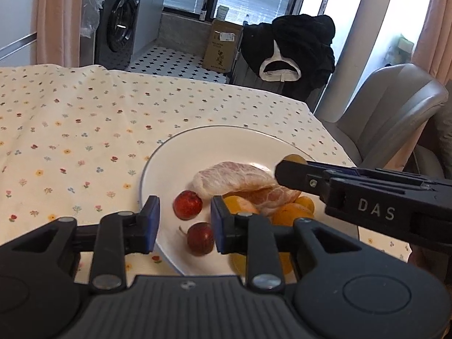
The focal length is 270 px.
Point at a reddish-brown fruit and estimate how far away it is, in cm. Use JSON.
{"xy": [186, 204], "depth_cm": 22.2}
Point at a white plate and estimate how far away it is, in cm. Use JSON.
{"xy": [194, 149], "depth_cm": 27.2}
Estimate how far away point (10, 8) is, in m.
0.747
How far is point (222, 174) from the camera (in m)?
0.248
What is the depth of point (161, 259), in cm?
19.9
